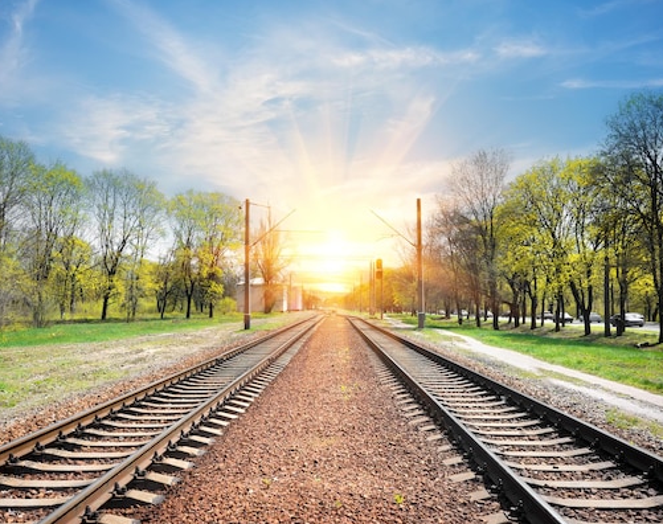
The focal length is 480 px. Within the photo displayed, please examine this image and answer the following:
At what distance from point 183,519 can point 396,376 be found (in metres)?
8.75

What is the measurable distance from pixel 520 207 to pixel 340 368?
93.2 feet

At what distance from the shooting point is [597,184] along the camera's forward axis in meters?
27.9

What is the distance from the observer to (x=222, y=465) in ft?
19.6

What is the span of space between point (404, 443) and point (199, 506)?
3.15 meters

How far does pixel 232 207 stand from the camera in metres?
57.0

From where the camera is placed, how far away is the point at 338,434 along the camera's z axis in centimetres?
734

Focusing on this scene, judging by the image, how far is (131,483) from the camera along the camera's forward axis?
520 cm

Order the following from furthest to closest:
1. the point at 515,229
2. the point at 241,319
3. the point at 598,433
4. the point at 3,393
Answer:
the point at 241,319, the point at 515,229, the point at 3,393, the point at 598,433

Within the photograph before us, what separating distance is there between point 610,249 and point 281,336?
22.2m

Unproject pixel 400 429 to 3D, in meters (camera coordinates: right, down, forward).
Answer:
(1.09, 2.63, 7.65)

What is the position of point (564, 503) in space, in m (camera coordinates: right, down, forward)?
(2.21, 2.29, 4.64)

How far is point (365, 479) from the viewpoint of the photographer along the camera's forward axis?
5549mm

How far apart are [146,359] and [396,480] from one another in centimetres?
1353

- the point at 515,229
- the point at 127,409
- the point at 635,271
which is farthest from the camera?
the point at 515,229

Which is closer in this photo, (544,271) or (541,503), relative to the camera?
(541,503)

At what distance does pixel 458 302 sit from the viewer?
50.5 metres

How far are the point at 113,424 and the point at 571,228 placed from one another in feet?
114

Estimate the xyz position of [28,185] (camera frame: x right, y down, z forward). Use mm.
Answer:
(-23408, -5894, 36560)

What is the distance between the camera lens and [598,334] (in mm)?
33968

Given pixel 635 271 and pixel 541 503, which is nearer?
pixel 541 503

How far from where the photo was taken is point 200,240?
55.7m
